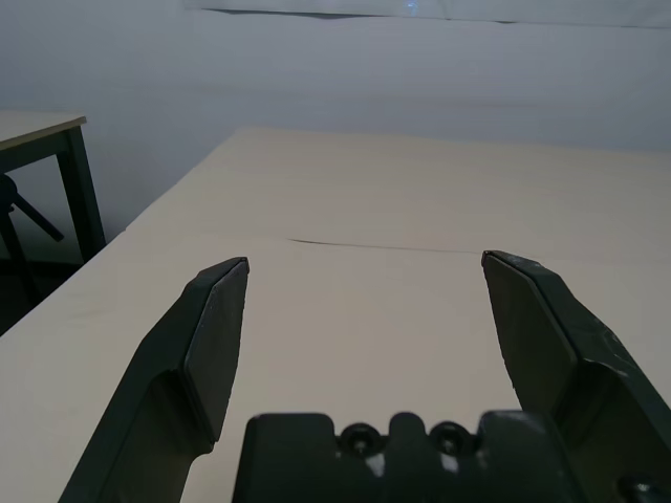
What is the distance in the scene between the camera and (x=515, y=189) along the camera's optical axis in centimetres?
61.9

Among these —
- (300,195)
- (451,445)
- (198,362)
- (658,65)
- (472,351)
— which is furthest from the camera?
(658,65)

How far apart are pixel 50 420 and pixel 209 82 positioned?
0.987m

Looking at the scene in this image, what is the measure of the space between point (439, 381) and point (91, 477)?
0.242 m

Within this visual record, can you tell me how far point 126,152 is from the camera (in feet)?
3.905

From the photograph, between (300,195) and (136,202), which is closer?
(300,195)

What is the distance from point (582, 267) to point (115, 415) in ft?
1.497

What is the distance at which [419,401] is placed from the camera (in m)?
0.255

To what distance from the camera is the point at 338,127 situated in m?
1.041

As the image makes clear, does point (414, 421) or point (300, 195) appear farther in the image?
point (300, 195)

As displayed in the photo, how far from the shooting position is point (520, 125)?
3.172ft

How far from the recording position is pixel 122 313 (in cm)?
31.1

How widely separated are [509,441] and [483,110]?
1.024 meters

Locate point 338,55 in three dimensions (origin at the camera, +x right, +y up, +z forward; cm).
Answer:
(1.0, 45.4, 96.0)

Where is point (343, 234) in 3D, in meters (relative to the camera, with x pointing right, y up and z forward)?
(0.010, 0.018, 0.458)

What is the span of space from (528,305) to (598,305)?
0.325 meters

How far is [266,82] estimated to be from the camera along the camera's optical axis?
1.020m

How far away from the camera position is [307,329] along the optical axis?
12.22 inches

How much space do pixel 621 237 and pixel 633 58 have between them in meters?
0.629

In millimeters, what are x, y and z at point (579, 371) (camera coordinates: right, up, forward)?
(47, -23, 78)

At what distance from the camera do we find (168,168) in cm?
118.7

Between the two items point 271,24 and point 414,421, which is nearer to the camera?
point 414,421

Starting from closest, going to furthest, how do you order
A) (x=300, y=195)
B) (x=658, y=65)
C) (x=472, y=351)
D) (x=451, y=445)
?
1. (x=451, y=445)
2. (x=472, y=351)
3. (x=300, y=195)
4. (x=658, y=65)
